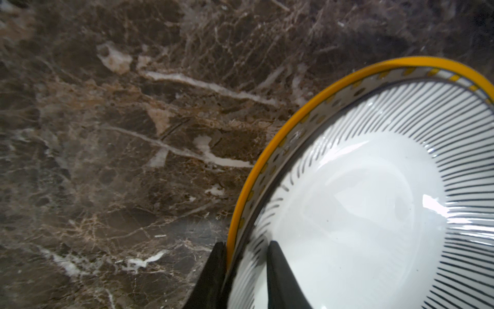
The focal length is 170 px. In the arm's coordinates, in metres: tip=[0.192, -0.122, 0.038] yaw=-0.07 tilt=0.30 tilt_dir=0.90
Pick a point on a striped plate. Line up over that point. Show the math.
Striped plate: at (374, 214)
Going straight down, the gripper lands at: (234, 216)
Gap right in the image: about 0.094 m
Gap up in the image: about 0.007 m
Image right, in the arm's axes = (cos(yaw), sin(yaw)) = (cos(-0.07), sin(-0.07)) = (0.998, -0.070)
Image up, in the arm's axes = (-sin(yaw), cos(yaw)) = (0.070, 0.998)
Move = gap right * image right + gap up * image up = 0.094 * (0.998, -0.070) + 0.007 * (0.070, 0.998) = (0.094, 0.000) m
New position = tip + move = (0.192, -0.122) + (0.094, 0.000) = (0.286, -0.122) m
Length of the move = sqrt(0.094^2 + 0.000^2) = 0.094 m
Lined up before moving (within 0.02 m)? 0.094 >= 0.02, so no
